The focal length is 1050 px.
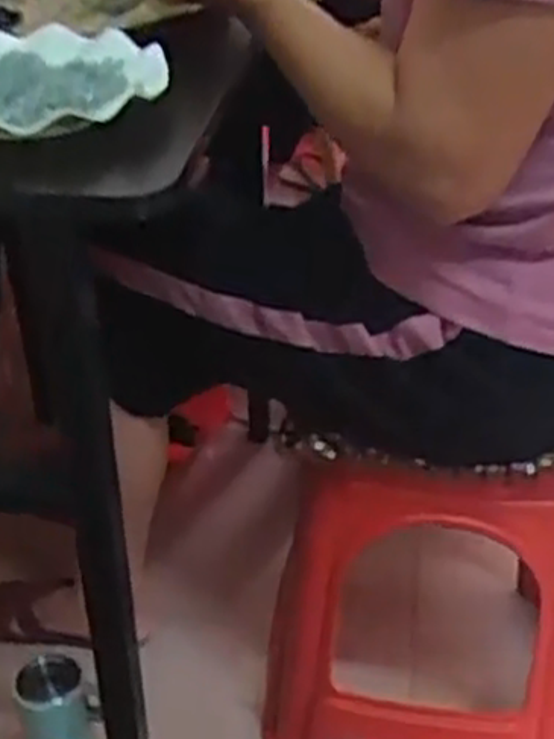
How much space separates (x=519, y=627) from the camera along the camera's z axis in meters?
1.35

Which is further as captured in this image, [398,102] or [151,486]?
[151,486]

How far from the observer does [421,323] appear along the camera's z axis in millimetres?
796

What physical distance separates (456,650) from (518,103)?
81.9 centimetres

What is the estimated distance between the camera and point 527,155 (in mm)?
726

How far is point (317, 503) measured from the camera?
929mm

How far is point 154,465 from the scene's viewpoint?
3.600ft

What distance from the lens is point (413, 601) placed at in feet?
4.18

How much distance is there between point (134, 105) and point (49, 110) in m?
0.05

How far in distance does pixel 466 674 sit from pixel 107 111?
3.054 ft

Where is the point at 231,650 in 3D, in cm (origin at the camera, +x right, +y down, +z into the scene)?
(-5.9, 36.4, 133.3)

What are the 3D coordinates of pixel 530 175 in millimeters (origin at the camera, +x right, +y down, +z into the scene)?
(172, -131, 738)

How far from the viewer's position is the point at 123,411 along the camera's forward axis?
103.8 cm

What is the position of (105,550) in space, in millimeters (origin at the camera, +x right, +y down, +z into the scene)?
(-141, 149, 853)

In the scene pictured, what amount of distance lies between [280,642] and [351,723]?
0.11m

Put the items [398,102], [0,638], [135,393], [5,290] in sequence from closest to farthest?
1. [398,102]
2. [5,290]
3. [135,393]
4. [0,638]

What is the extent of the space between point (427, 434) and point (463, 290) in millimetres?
153

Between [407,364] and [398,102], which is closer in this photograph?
[398,102]

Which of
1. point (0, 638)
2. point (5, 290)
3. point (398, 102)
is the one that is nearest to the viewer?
point (398, 102)

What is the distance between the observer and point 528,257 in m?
0.77

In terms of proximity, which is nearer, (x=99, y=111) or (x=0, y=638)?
(x=99, y=111)

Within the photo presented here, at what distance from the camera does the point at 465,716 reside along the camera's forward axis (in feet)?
3.33

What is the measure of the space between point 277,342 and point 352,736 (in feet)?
1.49
